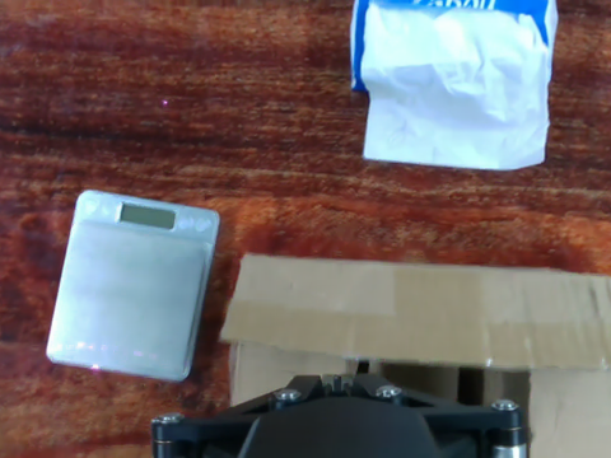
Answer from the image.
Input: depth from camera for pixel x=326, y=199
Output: about 449 millimetres
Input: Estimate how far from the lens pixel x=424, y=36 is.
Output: about 404 millimetres
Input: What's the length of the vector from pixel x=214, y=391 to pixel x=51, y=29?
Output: about 312 millimetres
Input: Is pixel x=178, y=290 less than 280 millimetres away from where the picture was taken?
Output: no
